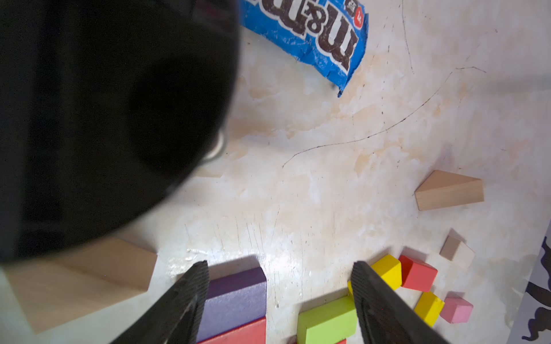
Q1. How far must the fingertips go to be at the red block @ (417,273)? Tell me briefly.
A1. About 8.5 inches straight-line.

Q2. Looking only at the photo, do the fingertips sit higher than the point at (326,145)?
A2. No.

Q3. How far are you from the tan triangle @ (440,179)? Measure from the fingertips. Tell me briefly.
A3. approx 8.6 inches

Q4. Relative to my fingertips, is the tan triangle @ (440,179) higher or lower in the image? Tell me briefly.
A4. The tan triangle @ (440,179) is higher in the image.

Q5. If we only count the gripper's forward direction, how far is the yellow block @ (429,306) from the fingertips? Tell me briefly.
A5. 3.3 inches from the fingertips.

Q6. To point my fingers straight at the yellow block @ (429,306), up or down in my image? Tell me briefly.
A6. In the picture, down.

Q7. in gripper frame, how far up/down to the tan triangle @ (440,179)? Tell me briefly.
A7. It's 0.8 inches down.

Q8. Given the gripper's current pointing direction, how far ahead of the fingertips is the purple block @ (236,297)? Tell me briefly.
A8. Around 0.7 inches forward.

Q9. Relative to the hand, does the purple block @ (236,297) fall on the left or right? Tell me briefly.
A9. Confirmed: left.

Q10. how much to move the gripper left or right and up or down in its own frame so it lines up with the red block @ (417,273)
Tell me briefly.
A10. Shift 6.4 inches right and 4.6 inches down.

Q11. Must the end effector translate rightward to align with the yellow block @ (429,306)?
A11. Yes

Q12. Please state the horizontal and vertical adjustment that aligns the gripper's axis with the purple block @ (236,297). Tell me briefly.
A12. Move the gripper 1.1 inches left and 1.9 inches down.

